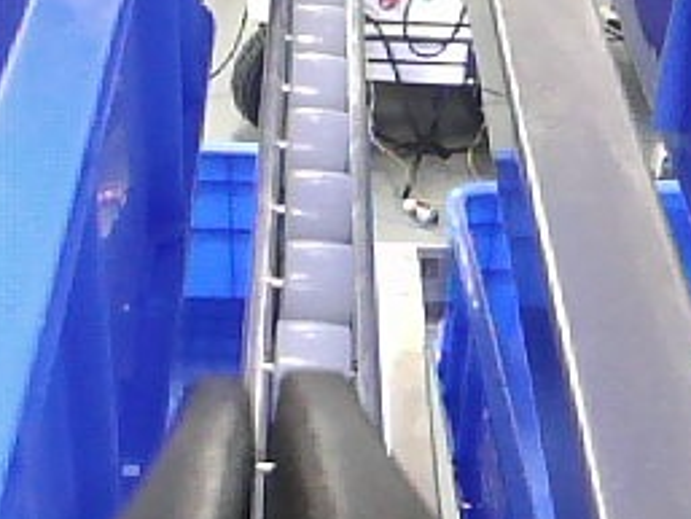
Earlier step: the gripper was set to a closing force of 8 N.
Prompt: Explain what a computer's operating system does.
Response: It manages the computer's hardware and lets other programs run on it.

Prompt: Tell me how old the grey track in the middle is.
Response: Can't tell from the photo.

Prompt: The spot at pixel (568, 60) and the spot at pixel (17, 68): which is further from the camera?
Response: The spot at pixel (568, 60).

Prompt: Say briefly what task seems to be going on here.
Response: Possibly handling parts around a track

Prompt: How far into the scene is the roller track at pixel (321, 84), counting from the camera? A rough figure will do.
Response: About 499 mm.

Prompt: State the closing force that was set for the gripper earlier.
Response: 8 N

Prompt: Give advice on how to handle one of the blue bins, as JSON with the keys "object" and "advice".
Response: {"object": "blue bin", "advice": "Grip it firmly by the rim and keep it level so nothing spills."}

